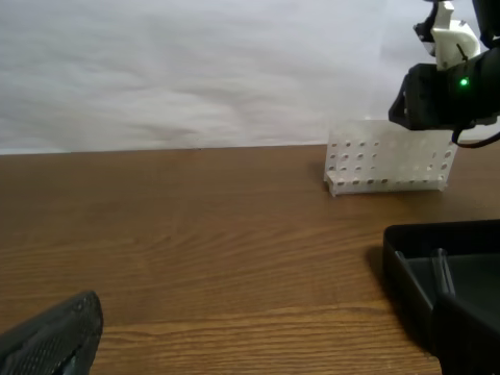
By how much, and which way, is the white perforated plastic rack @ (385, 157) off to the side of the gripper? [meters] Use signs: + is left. -0.160
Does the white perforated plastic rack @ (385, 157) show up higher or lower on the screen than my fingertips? higher
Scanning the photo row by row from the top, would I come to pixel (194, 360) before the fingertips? no
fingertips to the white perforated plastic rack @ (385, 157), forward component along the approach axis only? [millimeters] 380
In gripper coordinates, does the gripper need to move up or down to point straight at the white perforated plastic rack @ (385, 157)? down
